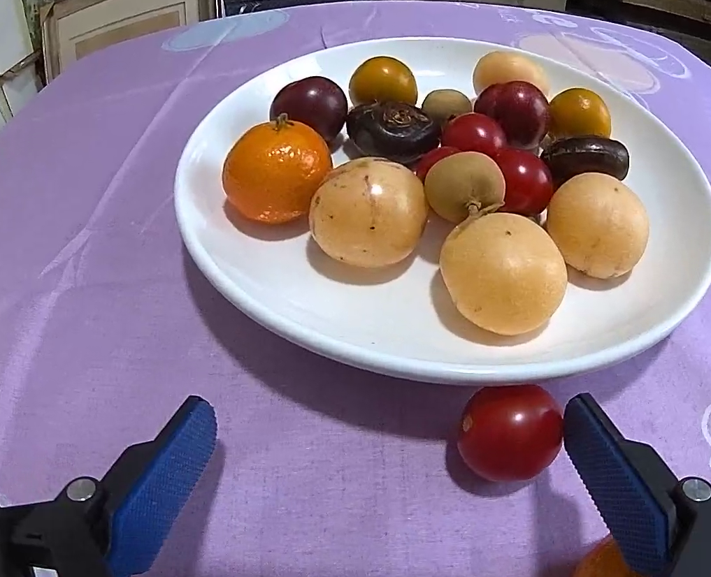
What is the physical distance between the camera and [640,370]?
13.8cm

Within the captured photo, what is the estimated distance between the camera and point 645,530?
59 mm

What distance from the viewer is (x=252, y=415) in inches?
5.53

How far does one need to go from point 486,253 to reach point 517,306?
2.0cm

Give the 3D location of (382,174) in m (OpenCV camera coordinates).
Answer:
(0.009, -0.040, 0.147)

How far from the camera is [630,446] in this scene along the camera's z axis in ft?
0.255

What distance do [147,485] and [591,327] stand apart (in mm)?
146

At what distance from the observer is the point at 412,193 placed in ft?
0.493

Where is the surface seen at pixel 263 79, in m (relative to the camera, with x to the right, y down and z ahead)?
(-0.057, -0.125, 0.233)

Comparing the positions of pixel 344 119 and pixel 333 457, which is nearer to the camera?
pixel 333 457

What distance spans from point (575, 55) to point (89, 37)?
1.338 meters

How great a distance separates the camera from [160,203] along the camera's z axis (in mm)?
221

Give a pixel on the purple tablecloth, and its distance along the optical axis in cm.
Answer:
(38, 291), 18.5 cm

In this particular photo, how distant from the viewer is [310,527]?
115 mm

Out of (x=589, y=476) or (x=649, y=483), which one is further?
(x=589, y=476)

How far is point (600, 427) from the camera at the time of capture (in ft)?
0.287

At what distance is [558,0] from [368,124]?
1.244m

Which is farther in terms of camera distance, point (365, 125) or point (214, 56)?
point (214, 56)
